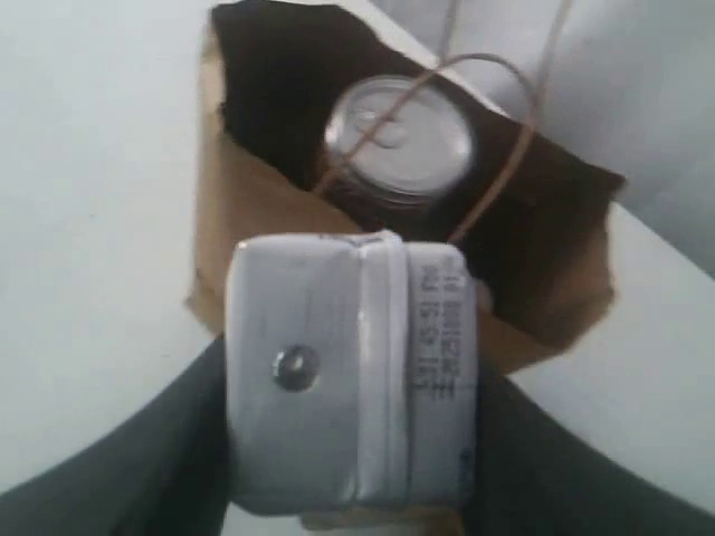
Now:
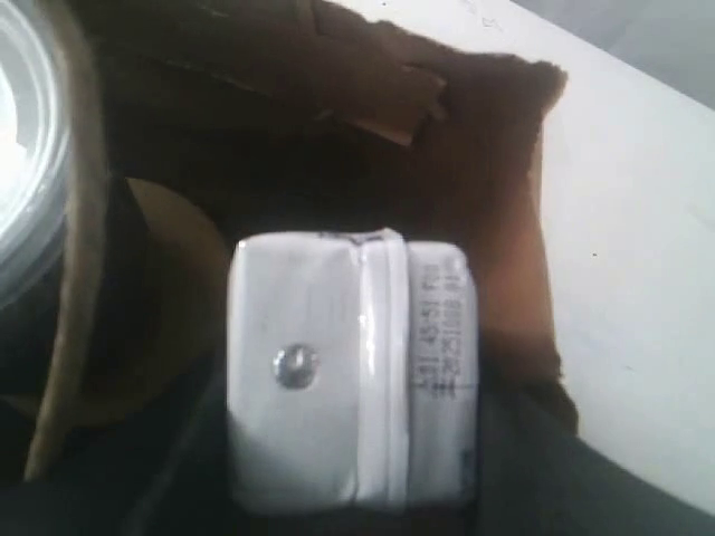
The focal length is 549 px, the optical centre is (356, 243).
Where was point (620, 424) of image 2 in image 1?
[631, 468]
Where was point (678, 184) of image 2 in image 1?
[691, 314]
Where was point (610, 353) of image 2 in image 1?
[629, 417]
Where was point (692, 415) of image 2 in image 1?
[685, 476]
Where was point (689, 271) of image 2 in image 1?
[694, 376]
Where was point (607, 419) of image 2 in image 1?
[622, 461]
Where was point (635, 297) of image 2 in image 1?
[651, 383]
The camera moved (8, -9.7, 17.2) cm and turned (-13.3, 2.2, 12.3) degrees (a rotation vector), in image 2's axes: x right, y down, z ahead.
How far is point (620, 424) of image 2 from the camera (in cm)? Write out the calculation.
Same point in image 1: (631, 468)
Lens distortion: small
Without the rotation = (631, 468) rotated by (13.3, -2.2, -12.3) degrees = (617, 272)
Disparity in y = 272 - 424 = -152 px
Pixels from centre = 272 - 243 = 29 px
Depth = (focal length · move down - pixels from centre · move ahead) / disparity = (549 · (-9.7) - 29 · 17.2) / (-152) = (-5325.3 - 498.8) / (-152) = -5824.1 / (-152) = 38.3 cm
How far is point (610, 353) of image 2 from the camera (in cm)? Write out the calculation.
Same point in image 1: (629, 417)
Lens distortion: small
Without the rotation = (629, 417) rotated by (13.3, -2.2, -12.3) degrees = (611, 227)
Disparity in y = 227 - 353 = -126 px
Pixels from centre = 227 - 243 = -16 px
Depth = (focal length · move down - pixels from centre · move ahead) / disparity = (549 · (-9.7) - (-16) · 17.2) / (-126) = (-5325.3 - (-275.2)) / (-126) = -5050.1 / (-126) = 40.1 cm
